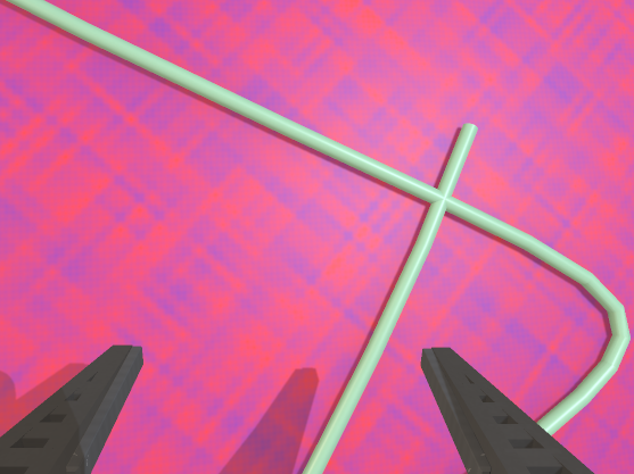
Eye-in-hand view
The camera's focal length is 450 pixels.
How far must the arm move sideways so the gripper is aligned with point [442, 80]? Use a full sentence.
In the left-right direction, point [442, 80] is displaced from the claw by 5.8 cm to the right.
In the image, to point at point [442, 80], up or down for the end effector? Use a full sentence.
In image space, the end effector points at point [442, 80] after moving up.
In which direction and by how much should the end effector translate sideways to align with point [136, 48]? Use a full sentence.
The left/right gap between the gripper fingers and point [136, 48] measures 4.7 cm to the left.
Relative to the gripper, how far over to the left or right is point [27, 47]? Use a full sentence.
Relative to the jaws, the side-to-side position of point [27, 47] is 8.1 cm to the left.
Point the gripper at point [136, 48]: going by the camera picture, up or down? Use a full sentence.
To line up on point [136, 48], the camera view shows the gripper should go up.
